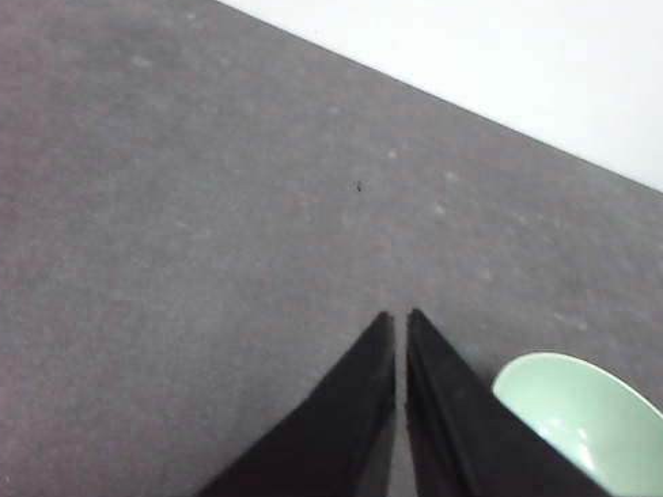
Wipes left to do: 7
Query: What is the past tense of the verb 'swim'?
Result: Swam
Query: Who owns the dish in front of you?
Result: I can't tell from the photo who owns the dish.
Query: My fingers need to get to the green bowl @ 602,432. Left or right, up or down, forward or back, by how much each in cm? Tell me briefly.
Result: That's 11.7 centimetres right, 19.4 centimetres down and 18.4 centimetres forward.
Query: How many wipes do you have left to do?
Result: 7 wipes
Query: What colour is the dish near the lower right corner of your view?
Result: The dish is pale green.
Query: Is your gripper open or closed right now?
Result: My gripper looks closed, with its fingers together.
